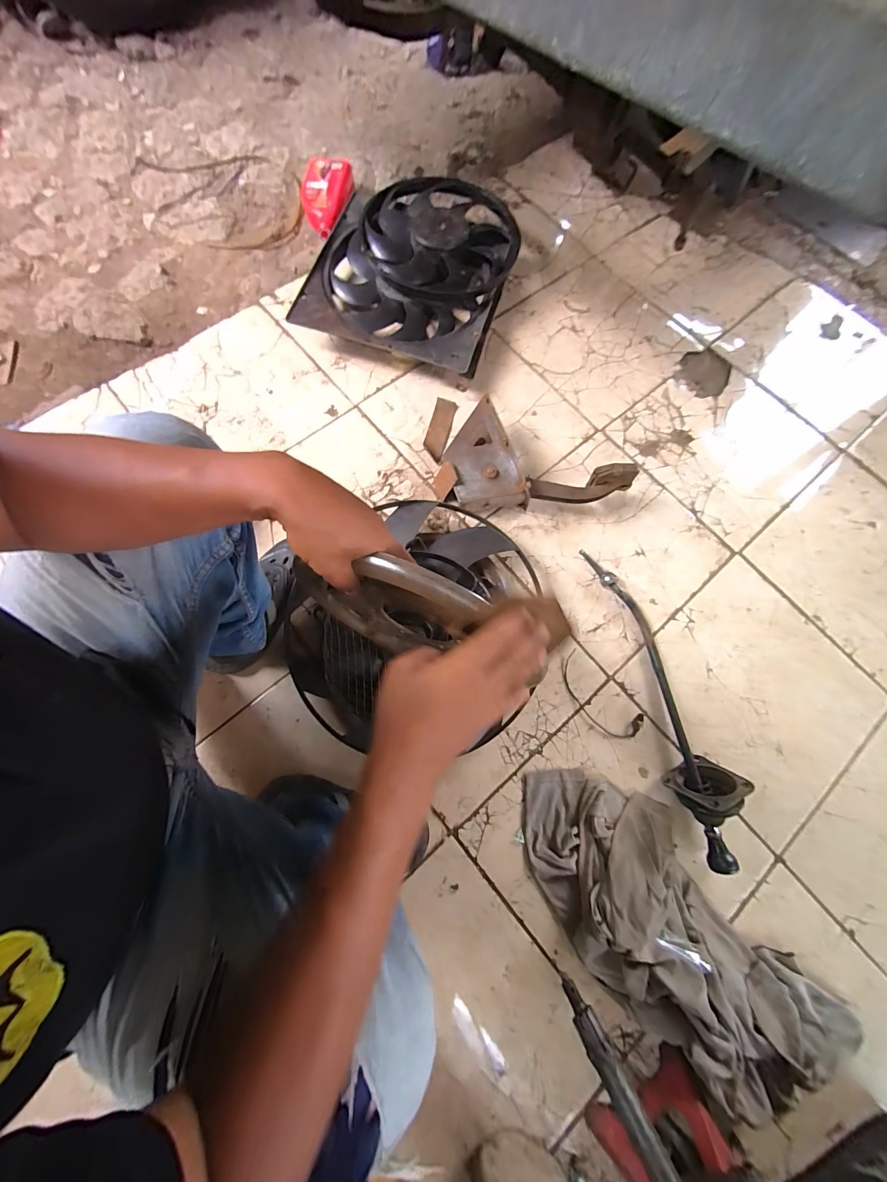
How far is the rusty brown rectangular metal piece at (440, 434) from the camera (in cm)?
88.0
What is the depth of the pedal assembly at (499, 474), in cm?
80.1
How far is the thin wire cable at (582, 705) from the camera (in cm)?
73.9
